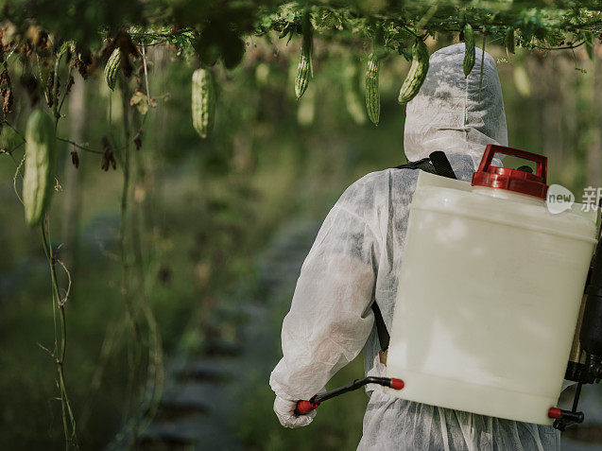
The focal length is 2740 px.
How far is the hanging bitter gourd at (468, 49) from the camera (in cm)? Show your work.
Edge pixels: (468, 24), (467, 76)
True span ≈ 9.8 cm
Span in the image = sqrt((468 - 467)^2 + (76 - 24)^2) = 52 px
Depth = focal length * true span / span in the image = 2740 * 9.8 / 52 = 516.4 cm
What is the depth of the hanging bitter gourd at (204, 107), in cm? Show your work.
Edge pixels: (202, 68), (202, 138)
True span ≈ 13.2 cm
Span in the image = 138 - 68 = 70 px
Depth = focal length * true span / span in the image = 2740 * 13.2 / 70 = 516.7 cm
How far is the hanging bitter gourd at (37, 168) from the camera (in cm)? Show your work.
Edge pixels: (41, 110), (35, 226)
True span ≈ 20.9 cm
Span in the image = sqrt((41 - 35)^2 + (226 - 110)^2) = 116 px
Depth = focal length * true span / span in the image = 2740 * 20.9 / 116 = 493.7 cm
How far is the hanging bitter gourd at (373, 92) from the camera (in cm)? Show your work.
Edge pixels: (373, 49), (373, 124)
True span ≈ 14.5 cm
Span in the image = 124 - 49 = 75 px
Depth = focal length * true span / span in the image = 2740 * 14.5 / 75 = 529.7 cm
